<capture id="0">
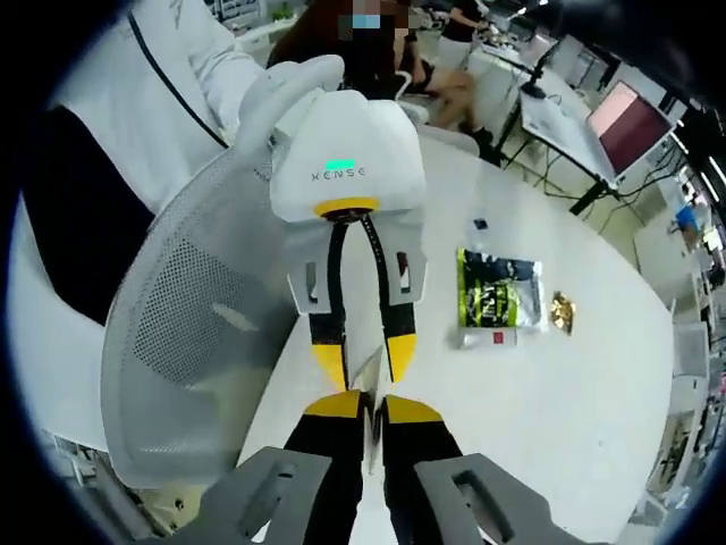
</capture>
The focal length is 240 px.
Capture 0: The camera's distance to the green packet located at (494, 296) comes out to 315 mm.
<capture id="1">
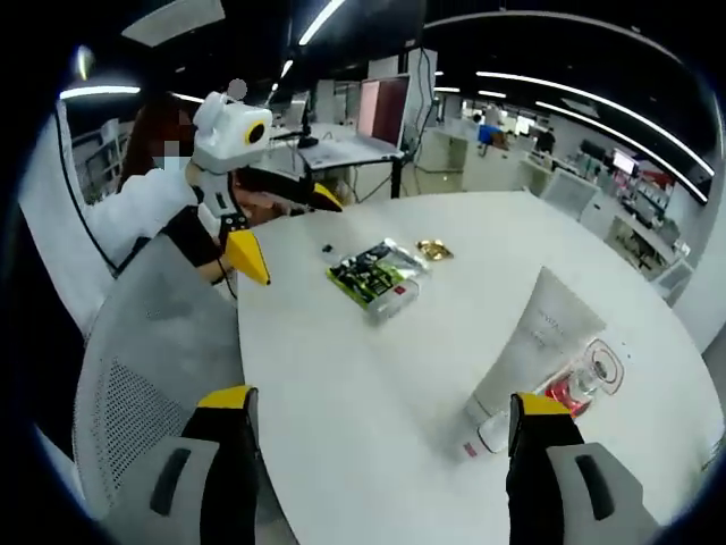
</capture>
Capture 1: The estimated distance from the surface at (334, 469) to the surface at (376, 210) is 572 mm.
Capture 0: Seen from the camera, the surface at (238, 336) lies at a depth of 284 mm.
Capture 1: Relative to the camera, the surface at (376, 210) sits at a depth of 613 mm.
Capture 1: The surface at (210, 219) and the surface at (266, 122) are 115 mm apart.
